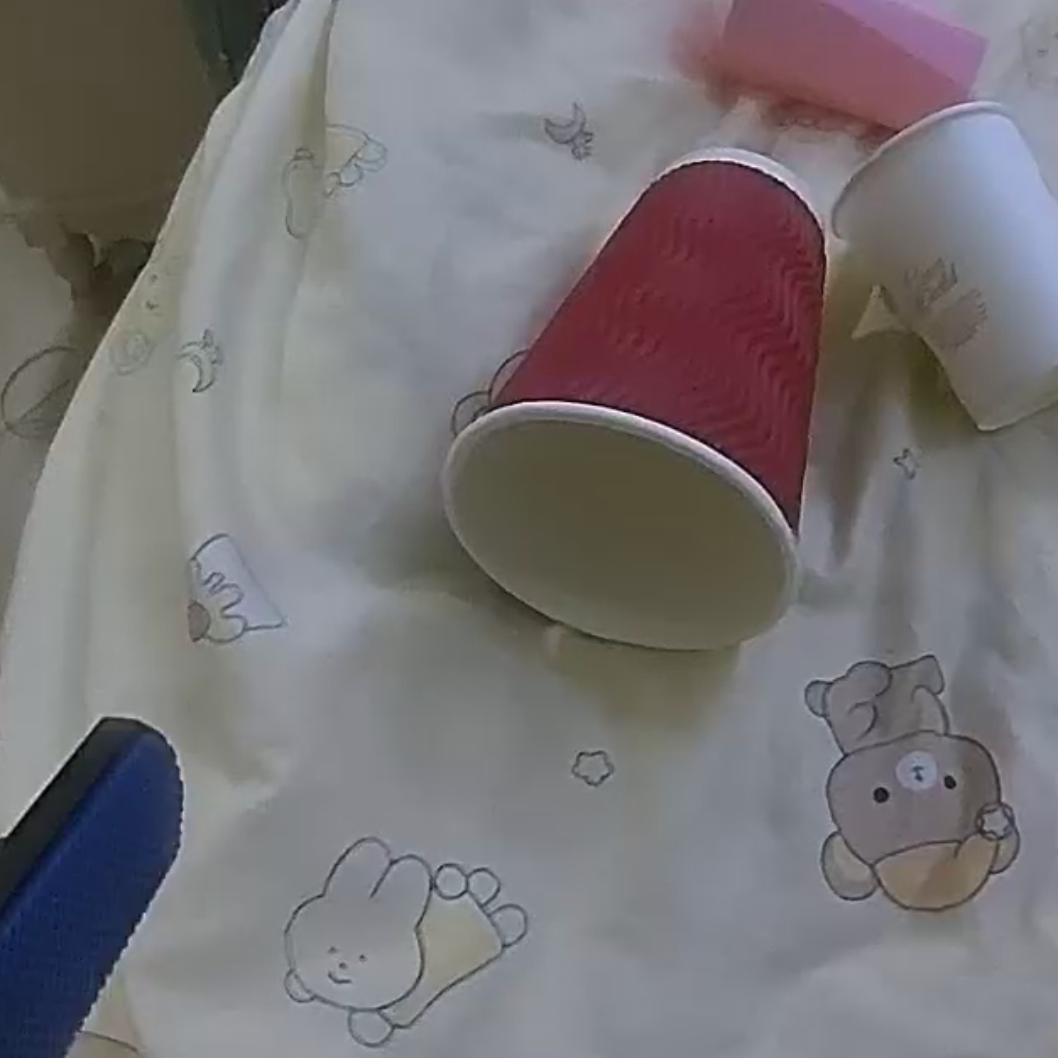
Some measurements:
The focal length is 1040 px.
Is the pink block at (823, 32) lost if only the left half of the frame is kept?
=> yes
Counting objects from the left edge of the photo, would the pink block at (823, 32) be counted before the red cup?
=> no
Taking the top-left corner as the origin, which would have the minimum y pixel coordinate, the red cup or the pink block at (823, 32)?
=> the pink block
Would it be incorrect to say the pink block at (823, 32) sits farther from the lens than the red cup?
=> no
